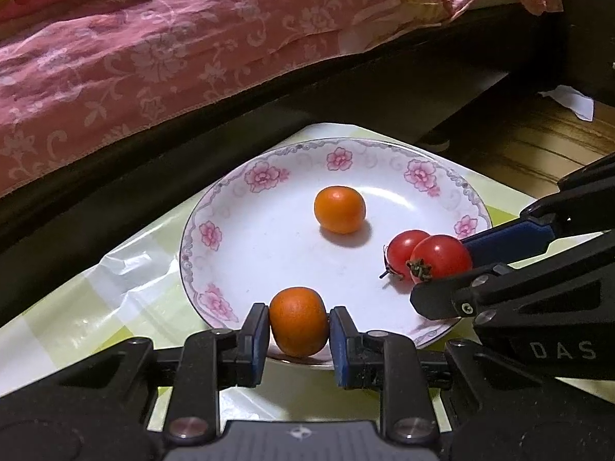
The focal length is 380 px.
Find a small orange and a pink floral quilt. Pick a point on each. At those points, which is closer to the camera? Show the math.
Small orange: at (298, 327), depth ≈ 14.1 cm
Pink floral quilt: at (143, 22), depth ≈ 24.0 cm
Depths: 14.1 < 24.0
Closer to the camera: small orange
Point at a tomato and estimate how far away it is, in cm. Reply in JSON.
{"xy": [444, 256], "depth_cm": 16.3}
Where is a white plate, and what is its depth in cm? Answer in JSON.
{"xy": [277, 259], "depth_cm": 23.7}
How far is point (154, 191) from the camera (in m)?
0.273
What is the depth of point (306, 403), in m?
0.172
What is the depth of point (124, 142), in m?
0.254
